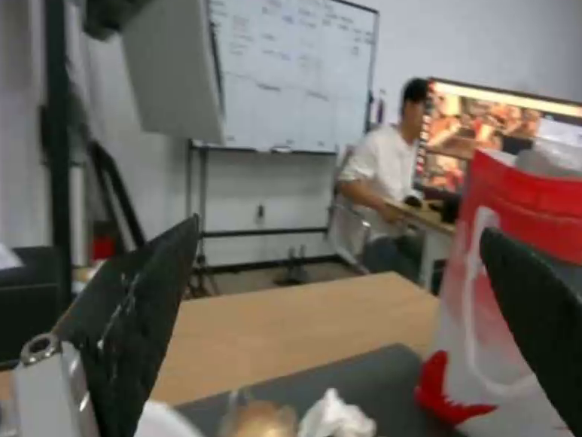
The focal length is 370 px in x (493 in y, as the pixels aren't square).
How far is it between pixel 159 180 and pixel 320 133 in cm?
136.1

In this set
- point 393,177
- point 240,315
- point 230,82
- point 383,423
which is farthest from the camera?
point 230,82

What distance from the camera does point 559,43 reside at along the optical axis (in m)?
4.609

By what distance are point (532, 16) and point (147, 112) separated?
15.037 feet

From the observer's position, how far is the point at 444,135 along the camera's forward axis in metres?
1.520

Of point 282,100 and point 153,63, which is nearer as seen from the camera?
point 153,63

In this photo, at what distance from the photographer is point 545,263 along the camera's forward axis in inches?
3.60

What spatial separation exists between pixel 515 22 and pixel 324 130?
2730mm

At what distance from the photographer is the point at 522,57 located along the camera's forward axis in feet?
14.246

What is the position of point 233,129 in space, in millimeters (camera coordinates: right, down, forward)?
(-429, -495, 2809)

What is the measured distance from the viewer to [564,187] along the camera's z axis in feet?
0.970

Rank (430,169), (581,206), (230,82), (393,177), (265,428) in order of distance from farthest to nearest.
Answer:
(230,82)
(393,177)
(430,169)
(265,428)
(581,206)

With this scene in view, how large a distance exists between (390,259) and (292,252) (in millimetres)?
1508

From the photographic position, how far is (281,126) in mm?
3021

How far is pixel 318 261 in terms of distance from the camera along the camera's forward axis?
3.546 m

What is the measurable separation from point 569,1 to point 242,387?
19.223 ft

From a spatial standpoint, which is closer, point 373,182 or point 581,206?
point 581,206

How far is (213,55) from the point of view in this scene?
5.397 ft

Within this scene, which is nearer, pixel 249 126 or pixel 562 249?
pixel 562 249

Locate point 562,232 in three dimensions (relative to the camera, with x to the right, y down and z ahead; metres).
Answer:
(0.232, 0.009, 0.299)

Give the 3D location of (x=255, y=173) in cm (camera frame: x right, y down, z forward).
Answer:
(-29.0, -27.8, 311.8)

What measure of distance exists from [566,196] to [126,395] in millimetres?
343

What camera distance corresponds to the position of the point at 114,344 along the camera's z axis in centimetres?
8.1
